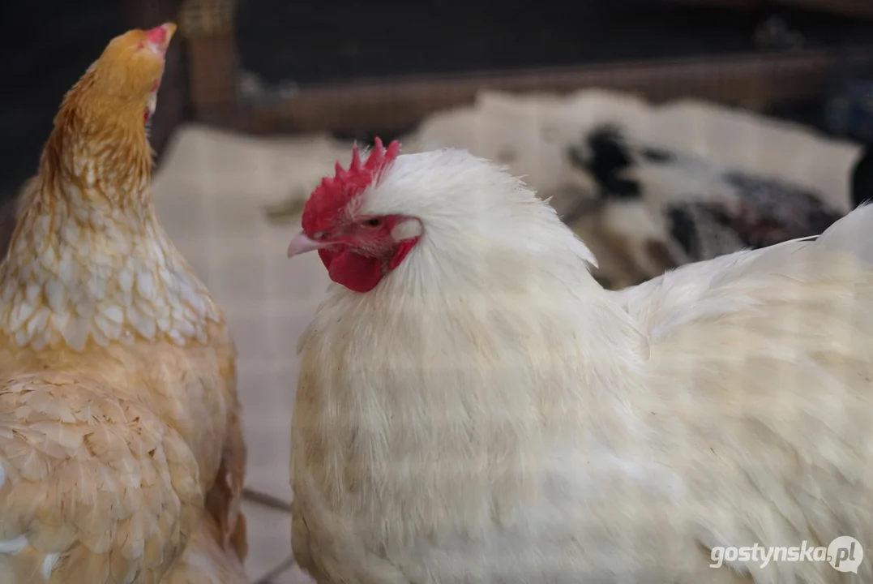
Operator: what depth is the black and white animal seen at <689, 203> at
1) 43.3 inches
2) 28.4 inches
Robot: 1) 43.3 inches
